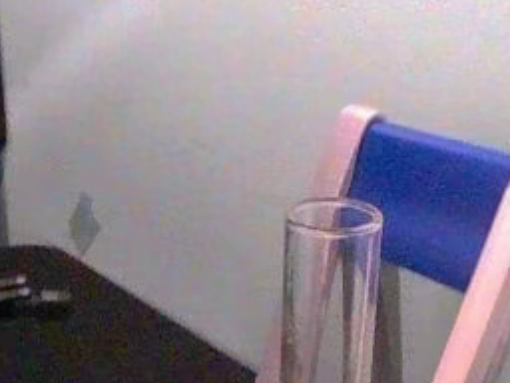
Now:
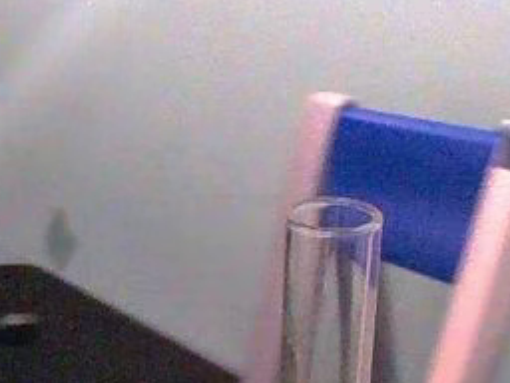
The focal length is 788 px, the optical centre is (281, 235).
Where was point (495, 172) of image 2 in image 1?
[508, 192]
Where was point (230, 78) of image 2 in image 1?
[263, 83]
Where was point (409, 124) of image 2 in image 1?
[432, 142]
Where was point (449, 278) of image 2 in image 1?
[459, 286]
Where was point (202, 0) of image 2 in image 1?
[241, 7]
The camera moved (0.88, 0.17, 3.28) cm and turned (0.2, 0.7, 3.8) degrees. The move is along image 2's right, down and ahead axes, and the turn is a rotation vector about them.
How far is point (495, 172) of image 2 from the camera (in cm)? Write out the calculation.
In image 1: (508, 192)
Lens distortion: small
Corrected for the turn = (508, 192) rotated by (-0.2, -0.7, -3.8) degrees = (494, 180)
Shift in y = 180 - 172 = 8 px, too small to triangulate
Depth ≈ 29.6 cm
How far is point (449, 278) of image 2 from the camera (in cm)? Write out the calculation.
In image 1: (459, 286)
Lens distortion: small
Corrected for the turn = (459, 286) rotated by (-0.2, -0.7, -3.8) degrees = (452, 277)
Shift in x = 452 - 449 = 3 px, too small to triangulate
Depth ≈ 34.6 cm
